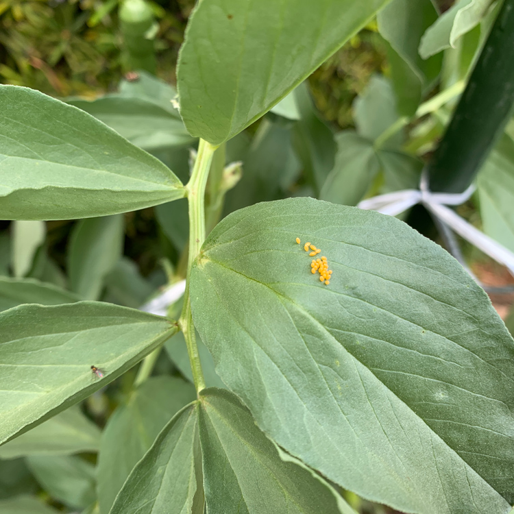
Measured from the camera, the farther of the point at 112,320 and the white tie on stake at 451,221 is the white tie on stake at 451,221.
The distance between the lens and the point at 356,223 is 91 mm.
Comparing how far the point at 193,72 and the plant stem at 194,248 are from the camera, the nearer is the point at 193,72.
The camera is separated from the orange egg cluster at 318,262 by 89 mm.
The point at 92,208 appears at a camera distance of 98 mm.
